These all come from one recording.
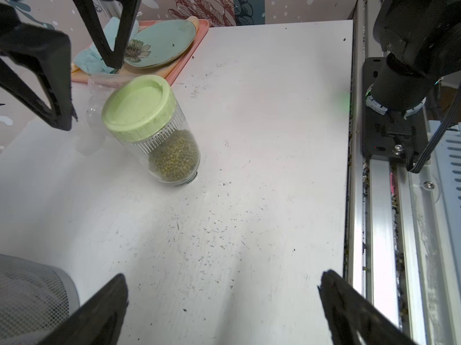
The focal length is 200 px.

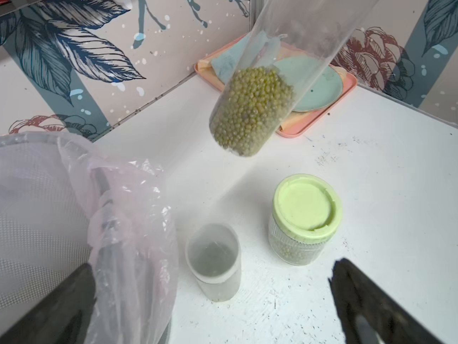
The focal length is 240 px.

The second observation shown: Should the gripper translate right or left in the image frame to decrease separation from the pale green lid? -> right
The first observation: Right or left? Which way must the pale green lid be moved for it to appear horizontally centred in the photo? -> right
